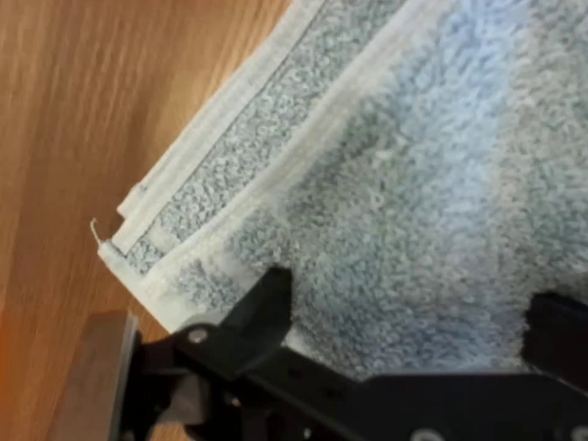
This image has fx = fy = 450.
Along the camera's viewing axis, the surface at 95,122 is 168 mm out.
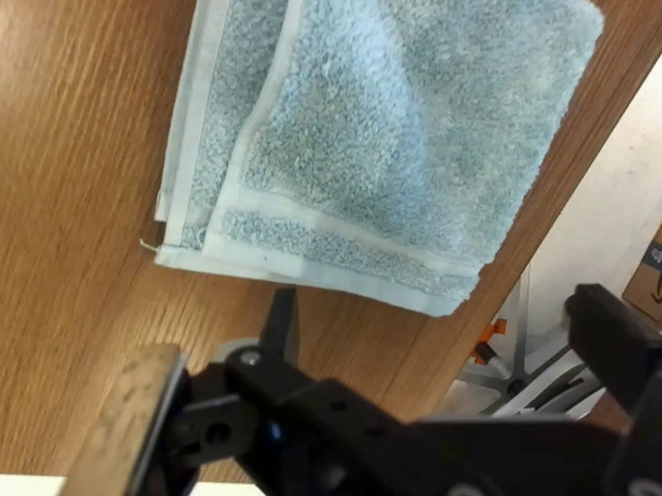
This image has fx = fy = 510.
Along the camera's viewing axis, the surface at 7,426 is 273 mm out.
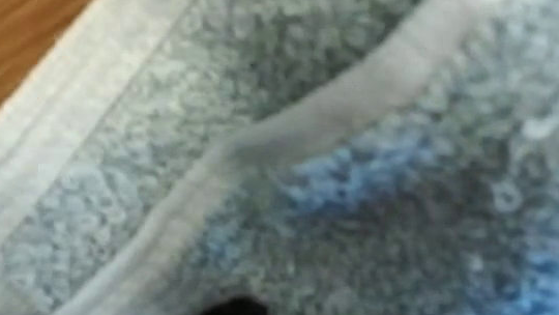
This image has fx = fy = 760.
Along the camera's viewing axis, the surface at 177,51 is 123 mm out.
